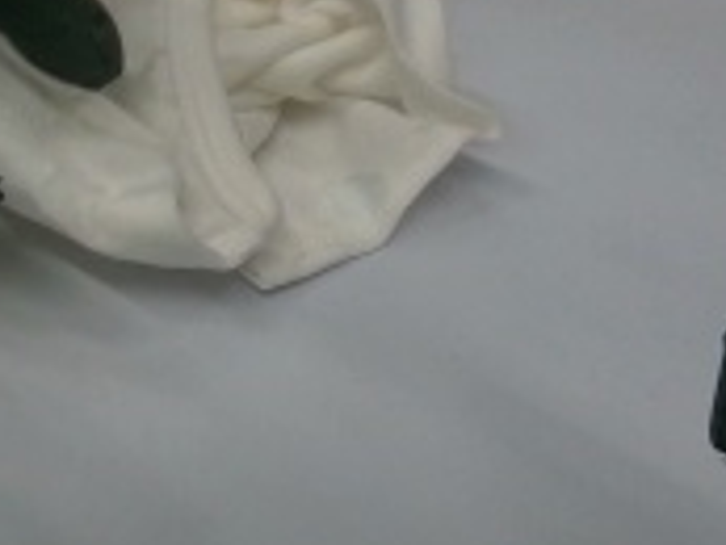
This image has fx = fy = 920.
From the viewpoint of this photo, point (635, 253) is 0.206 m away.
Checking point (581, 119) against point (509, 245), the farther from the camera turns out to be point (581, 119).
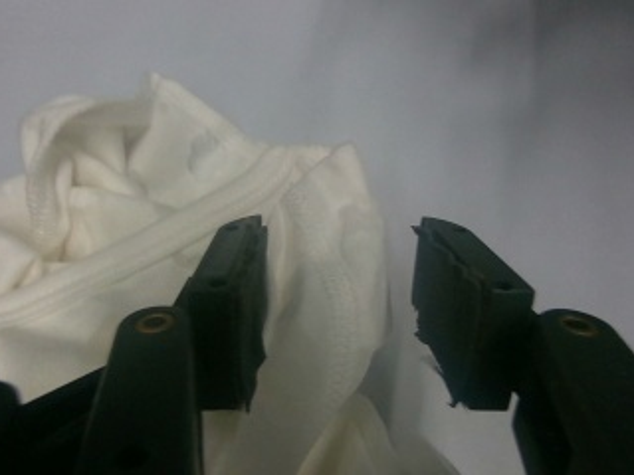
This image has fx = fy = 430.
From the viewpoint of this photo, point (583, 187) is 0.141 m away.
Checking point (559, 22) against point (514, 375), the farther from the camera turns out to be point (559, 22).
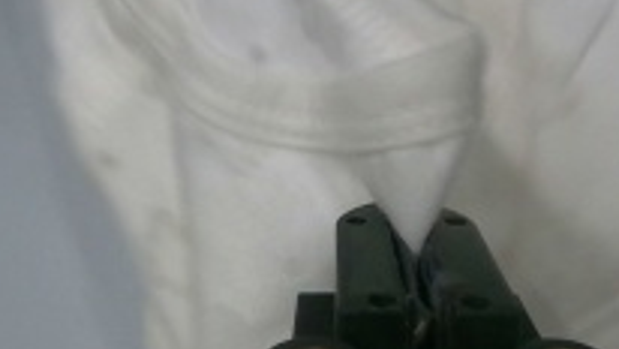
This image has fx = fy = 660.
From the viewpoint of this photo, point (461, 287) is 0.079 m away.
Checking point (506, 34) against point (298, 269), the farther from the camera turns out to be point (506, 34).
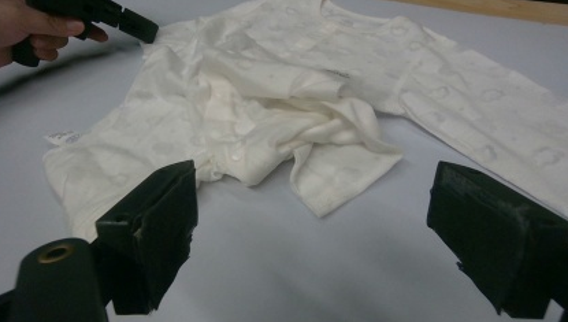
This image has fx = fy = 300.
From the viewpoint of this photo, point (393, 107) is 0.237 m away.
Checking point (356, 128) against point (123, 139), the farther from the camera turns out to be point (123, 139).
